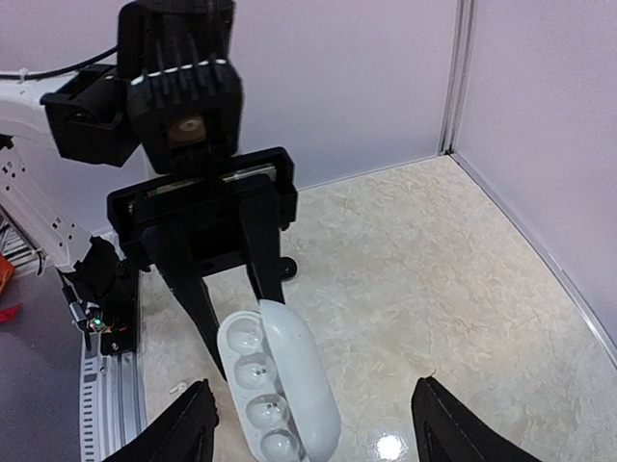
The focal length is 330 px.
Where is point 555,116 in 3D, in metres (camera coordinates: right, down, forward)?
(0.409, -0.188, 0.418)

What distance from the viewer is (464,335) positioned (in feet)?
1.408

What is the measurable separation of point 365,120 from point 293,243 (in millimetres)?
301

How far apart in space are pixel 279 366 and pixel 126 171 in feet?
2.053

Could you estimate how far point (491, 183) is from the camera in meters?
0.644

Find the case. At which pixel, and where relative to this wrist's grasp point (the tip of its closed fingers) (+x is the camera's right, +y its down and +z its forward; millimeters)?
(280,380), offset (-12, 2, 17)

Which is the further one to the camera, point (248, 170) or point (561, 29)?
point (561, 29)

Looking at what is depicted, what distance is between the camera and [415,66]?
0.593 metres

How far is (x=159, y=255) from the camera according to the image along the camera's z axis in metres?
0.133

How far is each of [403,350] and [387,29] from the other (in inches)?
21.73

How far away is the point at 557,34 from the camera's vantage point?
0.345m

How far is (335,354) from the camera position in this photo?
43.5 centimetres

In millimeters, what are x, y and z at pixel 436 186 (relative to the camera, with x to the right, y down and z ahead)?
(264, -91, 650)

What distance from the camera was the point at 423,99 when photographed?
655mm

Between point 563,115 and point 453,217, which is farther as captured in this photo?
point 453,217

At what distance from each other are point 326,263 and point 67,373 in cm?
50.1

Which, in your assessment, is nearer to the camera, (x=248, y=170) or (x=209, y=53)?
(x=209, y=53)

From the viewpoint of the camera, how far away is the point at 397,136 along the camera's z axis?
2.316ft
